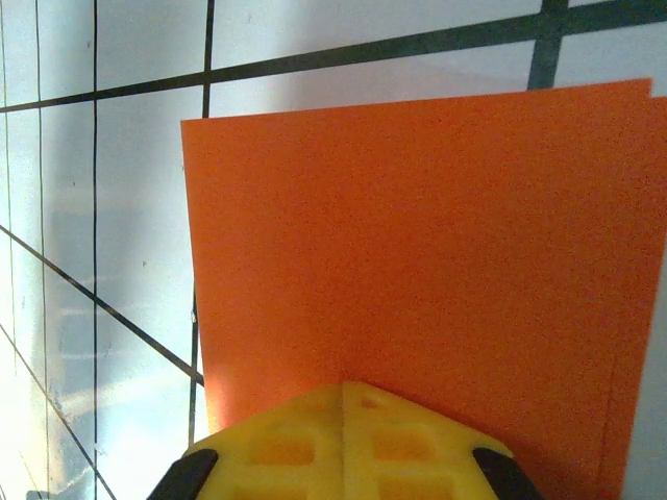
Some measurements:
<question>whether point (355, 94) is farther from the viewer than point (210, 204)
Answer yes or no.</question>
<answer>No</answer>
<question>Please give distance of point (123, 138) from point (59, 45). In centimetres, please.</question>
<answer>Approximately 10.2 cm</answer>
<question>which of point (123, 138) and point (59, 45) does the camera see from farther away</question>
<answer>Point (59, 45)</answer>
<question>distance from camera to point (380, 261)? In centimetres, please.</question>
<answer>Approximately 8.6 cm</answer>
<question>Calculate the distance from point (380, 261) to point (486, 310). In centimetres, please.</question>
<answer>Approximately 2.4 cm</answer>
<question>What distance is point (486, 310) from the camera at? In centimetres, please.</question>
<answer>Approximately 7.0 cm</answer>
